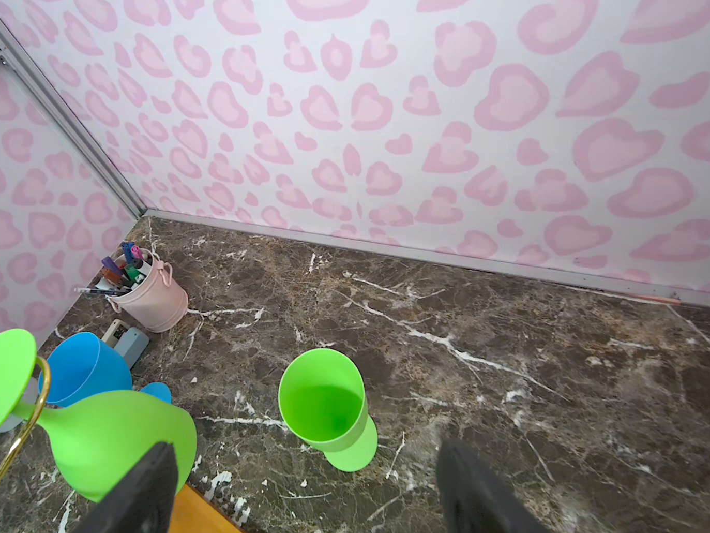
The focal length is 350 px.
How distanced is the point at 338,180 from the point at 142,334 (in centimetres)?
41.9

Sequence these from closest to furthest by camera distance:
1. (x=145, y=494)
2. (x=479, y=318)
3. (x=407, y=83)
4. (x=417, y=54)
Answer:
(x=145, y=494) → (x=417, y=54) → (x=407, y=83) → (x=479, y=318)

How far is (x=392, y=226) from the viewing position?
24.29 inches

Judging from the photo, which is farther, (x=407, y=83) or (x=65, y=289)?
(x=65, y=289)

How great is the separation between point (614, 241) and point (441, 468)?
0.53 metres

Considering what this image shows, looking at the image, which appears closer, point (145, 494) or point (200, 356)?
point (145, 494)

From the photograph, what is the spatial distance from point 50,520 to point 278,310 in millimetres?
427

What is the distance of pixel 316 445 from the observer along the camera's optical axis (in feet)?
1.03

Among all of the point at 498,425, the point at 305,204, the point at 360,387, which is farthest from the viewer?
the point at 305,204

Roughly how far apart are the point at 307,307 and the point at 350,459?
22.4 cm

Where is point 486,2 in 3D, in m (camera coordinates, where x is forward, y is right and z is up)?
(0.349, 0.122, 0.234)

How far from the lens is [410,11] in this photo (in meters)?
0.37

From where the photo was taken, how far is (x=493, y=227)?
0.56 m

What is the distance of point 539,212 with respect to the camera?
0.51m

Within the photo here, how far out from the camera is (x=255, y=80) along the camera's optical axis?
471 millimetres

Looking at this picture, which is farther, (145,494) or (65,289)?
(65,289)

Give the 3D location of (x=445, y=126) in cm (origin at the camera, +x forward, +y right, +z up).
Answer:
(45.3, 10.9, 16.3)

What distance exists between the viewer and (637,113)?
391 millimetres

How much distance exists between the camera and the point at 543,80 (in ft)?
1.27

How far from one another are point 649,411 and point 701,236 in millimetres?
202

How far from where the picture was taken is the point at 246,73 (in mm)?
466

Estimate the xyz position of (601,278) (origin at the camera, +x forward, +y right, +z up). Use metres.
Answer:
(0.549, 0.341, -0.015)

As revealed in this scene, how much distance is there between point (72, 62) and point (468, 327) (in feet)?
2.50
